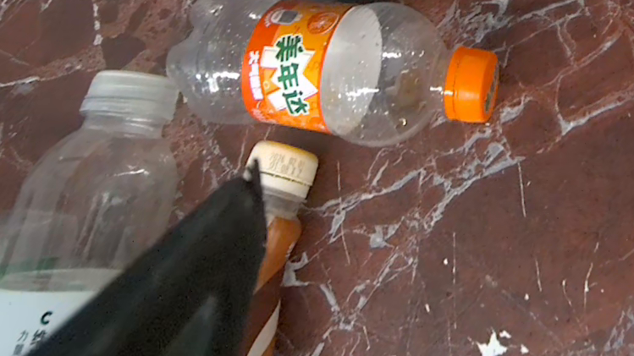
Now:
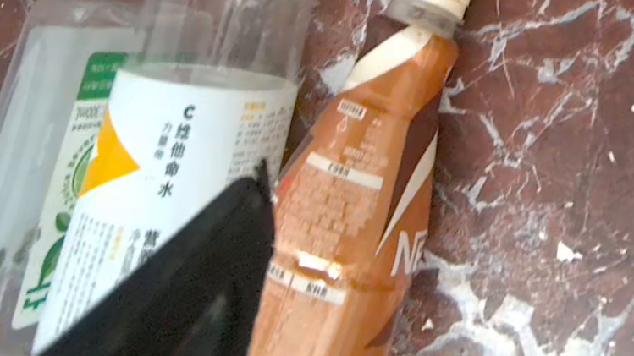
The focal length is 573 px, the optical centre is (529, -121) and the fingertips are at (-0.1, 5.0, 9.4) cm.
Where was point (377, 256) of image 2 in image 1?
out of view
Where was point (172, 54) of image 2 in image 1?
[34, 261]
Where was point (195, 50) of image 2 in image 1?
[57, 254]
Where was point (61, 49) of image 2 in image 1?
out of view
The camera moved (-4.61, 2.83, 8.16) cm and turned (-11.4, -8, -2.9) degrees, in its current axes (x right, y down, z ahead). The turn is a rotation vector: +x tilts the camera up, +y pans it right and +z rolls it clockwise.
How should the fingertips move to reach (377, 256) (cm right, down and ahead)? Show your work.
Match in image 1: out of view, so can't triangulate
Estimated depth ≈ 18.7 cm
Right of the camera ≈ -4.9 cm
Down from the camera ≈ 11.5 cm
Offset = (right, down, depth) - fingertips = (-4.9, 11.5, 18.7) - (-0.1, 5.0, 9.4) = (-4.8, 6.5, 9.3) cm
Would closing now pinch that exact spot? no
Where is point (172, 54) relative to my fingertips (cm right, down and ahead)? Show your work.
Match in image 1: (34, 261)
Lens distortion: small, but non-square pixels can throw off triangulation
Estimated depth ≈ 21.4 cm
Right of the camera ≈ -13.3 cm
Down from the camera ≈ 6.1 cm
Offset = (right, down, depth) - fingertips = (-13.3, 6.1, 21.4) - (-0.1, 5.0, 9.4) = (-13.2, 1.1, 12.0) cm
Would closing now pinch that exact spot? no
